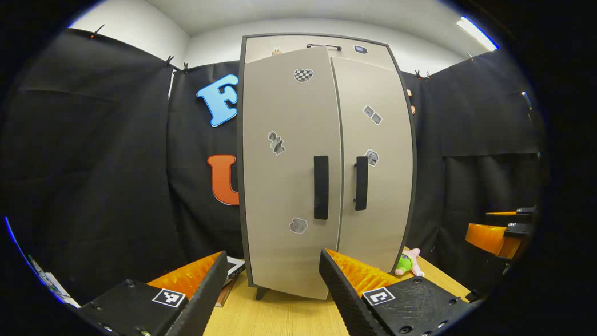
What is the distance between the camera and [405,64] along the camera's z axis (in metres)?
0.96

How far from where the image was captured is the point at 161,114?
0.75m

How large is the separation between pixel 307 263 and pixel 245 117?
0.46m

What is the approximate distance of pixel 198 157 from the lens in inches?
35.60

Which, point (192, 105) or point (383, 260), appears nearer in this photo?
point (383, 260)

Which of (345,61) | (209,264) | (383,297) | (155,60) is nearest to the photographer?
(383,297)

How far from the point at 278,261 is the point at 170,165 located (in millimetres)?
834

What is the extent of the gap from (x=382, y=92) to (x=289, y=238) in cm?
50.3

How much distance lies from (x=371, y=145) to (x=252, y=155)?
11.57 inches

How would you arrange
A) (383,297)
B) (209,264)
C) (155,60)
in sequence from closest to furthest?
(383,297) < (209,264) < (155,60)

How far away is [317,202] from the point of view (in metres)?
0.40

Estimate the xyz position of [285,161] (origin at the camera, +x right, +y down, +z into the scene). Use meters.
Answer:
(-0.031, -0.018, 0.419)

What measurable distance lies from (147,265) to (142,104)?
971mm

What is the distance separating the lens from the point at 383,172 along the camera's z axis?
1.398 ft

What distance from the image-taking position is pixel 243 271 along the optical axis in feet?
2.32

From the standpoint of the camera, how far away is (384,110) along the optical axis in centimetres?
42.2

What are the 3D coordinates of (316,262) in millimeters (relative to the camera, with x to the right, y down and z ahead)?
(53, 273, 411)

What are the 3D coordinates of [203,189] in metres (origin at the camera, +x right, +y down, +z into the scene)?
(-0.519, 0.134, 0.904)

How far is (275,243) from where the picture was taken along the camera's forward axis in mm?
434

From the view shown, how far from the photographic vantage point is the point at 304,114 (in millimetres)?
403

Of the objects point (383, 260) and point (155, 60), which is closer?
point (383, 260)

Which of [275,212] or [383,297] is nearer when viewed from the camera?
[383,297]

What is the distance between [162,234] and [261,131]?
86.8cm
